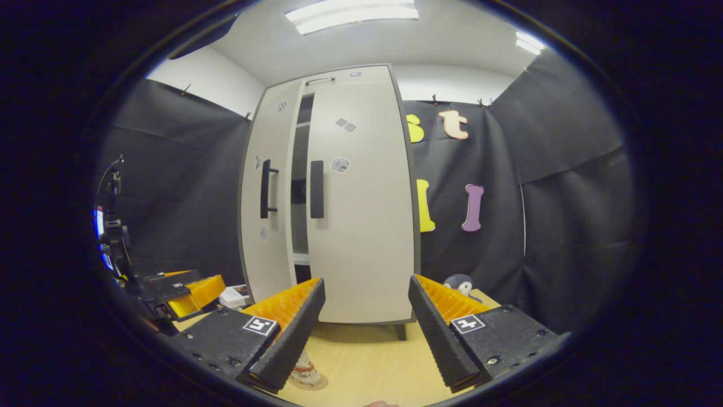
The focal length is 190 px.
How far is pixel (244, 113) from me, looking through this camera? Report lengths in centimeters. About 109.4 cm
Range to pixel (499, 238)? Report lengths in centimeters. About 84.6 cm
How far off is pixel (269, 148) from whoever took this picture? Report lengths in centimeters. About 43.5 cm
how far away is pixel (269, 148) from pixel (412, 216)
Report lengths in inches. About 17.0 in
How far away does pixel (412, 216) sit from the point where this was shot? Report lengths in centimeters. About 41.7 cm
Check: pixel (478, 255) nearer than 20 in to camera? No
